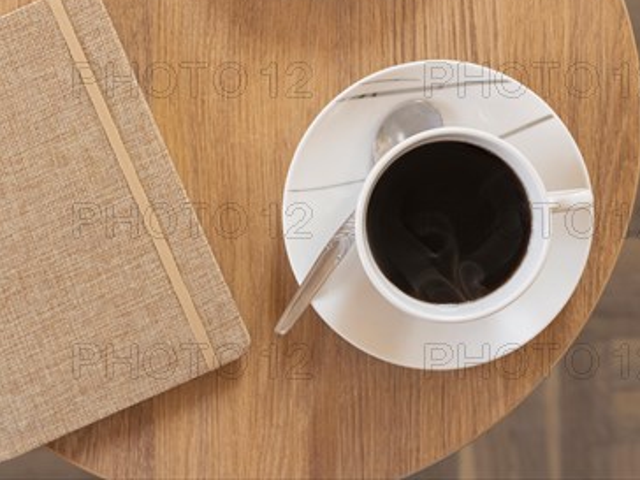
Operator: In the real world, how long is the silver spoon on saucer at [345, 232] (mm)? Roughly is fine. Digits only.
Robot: 138
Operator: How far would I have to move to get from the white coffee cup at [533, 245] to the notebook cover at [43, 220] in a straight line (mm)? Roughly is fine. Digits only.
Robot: 250
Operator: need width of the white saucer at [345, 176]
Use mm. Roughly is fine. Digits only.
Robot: 155
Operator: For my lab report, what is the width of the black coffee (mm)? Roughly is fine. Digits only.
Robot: 79
